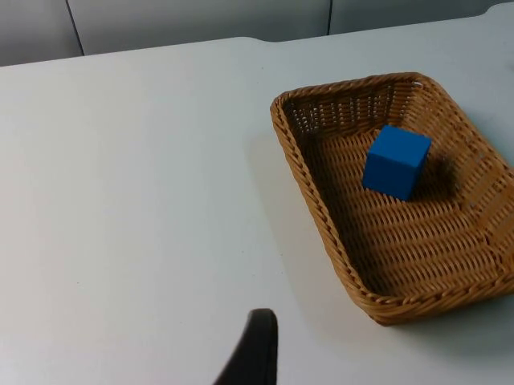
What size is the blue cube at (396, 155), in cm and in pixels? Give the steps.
Physical span: about 6.9 cm
Opposite edges: (384, 192), (405, 130)
Apparent span = sqrt((405 - 384)^2 + (192 - 130)^2) = 65 px
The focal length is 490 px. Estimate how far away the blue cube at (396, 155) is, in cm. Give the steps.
Distance = focal length * physical span / apparent span = 490 * 6.9 / 65 = 52.0 cm
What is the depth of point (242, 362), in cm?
12.1
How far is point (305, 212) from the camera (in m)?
0.534
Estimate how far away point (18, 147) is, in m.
0.620
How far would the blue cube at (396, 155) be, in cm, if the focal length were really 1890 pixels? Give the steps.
Distance = focal length * physical span / apparent span = 1890 * 6.9 / 65 = 200.6 cm
